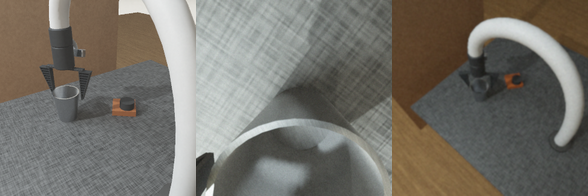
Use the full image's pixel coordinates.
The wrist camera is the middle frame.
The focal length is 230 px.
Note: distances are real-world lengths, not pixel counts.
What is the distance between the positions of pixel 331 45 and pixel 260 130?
0.106 metres

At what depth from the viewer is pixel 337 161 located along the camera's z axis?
159mm

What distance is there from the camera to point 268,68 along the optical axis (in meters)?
0.180

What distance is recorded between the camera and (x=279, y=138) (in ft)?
0.637

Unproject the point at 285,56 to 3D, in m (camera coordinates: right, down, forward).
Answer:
(-0.006, -0.032, 0.177)

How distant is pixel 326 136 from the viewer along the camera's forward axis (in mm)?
192

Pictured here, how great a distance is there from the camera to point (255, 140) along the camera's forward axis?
159 mm

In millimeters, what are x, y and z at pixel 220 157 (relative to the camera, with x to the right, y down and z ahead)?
(-30, 25, 96)

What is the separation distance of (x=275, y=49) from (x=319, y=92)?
0.160ft

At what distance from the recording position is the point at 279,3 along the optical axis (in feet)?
0.542

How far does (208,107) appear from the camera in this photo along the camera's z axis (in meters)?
0.192

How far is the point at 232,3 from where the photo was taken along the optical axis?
16.6cm
